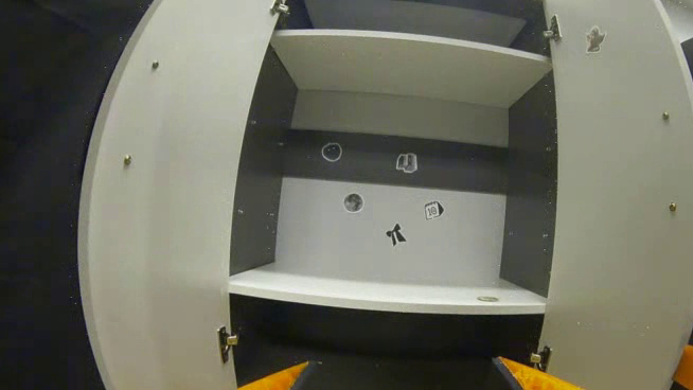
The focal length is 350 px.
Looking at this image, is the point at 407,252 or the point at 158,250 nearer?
the point at 158,250

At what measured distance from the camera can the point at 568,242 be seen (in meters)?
0.359

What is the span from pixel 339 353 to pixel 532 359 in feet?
1.231

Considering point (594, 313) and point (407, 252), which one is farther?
point (407, 252)

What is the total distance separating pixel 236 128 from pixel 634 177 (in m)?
0.466

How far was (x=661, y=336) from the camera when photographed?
16.2 cm

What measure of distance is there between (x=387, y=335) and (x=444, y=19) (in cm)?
75.2

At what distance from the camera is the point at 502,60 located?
1.579 feet

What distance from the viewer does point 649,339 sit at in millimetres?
176

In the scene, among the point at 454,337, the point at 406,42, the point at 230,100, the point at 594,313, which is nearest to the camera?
the point at 594,313

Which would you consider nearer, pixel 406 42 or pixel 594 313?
pixel 594 313

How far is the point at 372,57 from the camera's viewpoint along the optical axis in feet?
1.795

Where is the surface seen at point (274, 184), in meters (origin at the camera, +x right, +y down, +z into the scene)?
(-0.140, -0.023, 0.650)

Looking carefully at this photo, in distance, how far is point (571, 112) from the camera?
375 mm

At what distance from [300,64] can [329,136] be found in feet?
0.596

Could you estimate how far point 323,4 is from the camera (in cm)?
59.7

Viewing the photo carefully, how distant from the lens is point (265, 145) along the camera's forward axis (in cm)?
57.4

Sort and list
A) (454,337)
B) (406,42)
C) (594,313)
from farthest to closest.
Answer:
(454,337) → (406,42) → (594,313)

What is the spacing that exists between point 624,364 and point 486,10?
0.683 meters

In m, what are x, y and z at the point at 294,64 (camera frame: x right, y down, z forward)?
(-0.107, -0.280, 0.595)

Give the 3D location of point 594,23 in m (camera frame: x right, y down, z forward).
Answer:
(0.302, -0.265, 0.296)

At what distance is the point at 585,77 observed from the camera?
13.22 inches

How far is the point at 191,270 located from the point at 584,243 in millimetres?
449
